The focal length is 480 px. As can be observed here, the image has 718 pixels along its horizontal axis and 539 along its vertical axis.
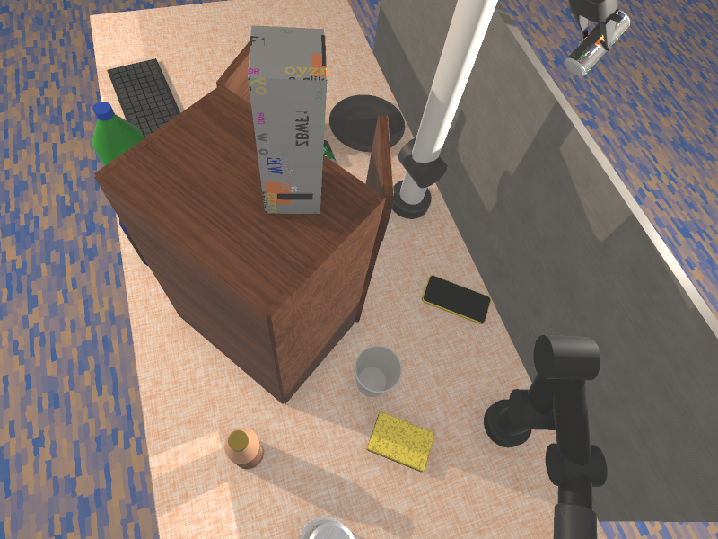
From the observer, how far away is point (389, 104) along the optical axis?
4.300ft

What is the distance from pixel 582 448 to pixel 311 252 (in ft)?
1.816

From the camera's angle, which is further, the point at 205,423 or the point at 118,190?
the point at 205,423

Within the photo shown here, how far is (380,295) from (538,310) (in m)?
0.416

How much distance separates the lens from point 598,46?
101.1 cm

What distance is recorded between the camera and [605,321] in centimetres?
97.3

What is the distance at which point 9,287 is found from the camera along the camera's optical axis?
5.809 feet

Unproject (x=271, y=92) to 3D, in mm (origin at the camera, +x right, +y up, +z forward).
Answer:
(-78, 157, 428)

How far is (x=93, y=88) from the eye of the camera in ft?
7.365

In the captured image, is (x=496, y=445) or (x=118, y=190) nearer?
(x=118, y=190)

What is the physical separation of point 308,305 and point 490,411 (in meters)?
0.502

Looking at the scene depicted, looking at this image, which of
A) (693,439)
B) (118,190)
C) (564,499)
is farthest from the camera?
(693,439)

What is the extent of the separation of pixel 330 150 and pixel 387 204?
1.998ft

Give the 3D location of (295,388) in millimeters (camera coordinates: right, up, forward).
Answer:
(-122, -229, 930)

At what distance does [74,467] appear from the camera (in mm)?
1524

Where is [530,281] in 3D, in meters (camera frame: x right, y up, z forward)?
(0.425, -0.030, 1.193)

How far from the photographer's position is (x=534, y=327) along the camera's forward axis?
48.28 inches

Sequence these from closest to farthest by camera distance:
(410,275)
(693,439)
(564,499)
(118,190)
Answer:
(118,190) → (564,499) → (693,439) → (410,275)

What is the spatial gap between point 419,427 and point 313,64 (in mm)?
712

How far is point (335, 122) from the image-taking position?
1.269m

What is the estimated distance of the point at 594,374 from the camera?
28.41 inches

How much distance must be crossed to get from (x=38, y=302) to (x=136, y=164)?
1469 millimetres
